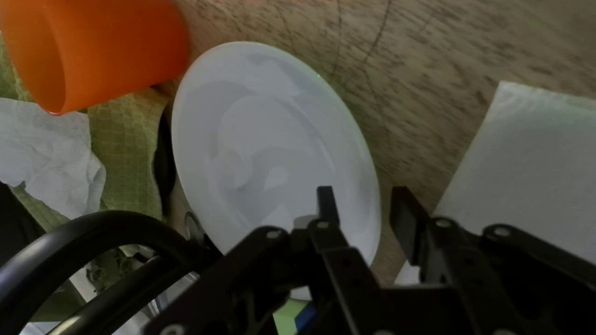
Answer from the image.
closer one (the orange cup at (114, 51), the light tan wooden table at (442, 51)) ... The light tan wooden table.
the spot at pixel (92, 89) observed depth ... 19 cm.
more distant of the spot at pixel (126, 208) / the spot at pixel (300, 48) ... The spot at pixel (126, 208).
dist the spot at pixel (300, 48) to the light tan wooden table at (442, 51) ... 7 cm.
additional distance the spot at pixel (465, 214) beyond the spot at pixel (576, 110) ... 4 cm.
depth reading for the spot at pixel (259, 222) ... 25 cm.
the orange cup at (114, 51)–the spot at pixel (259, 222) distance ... 14 cm.
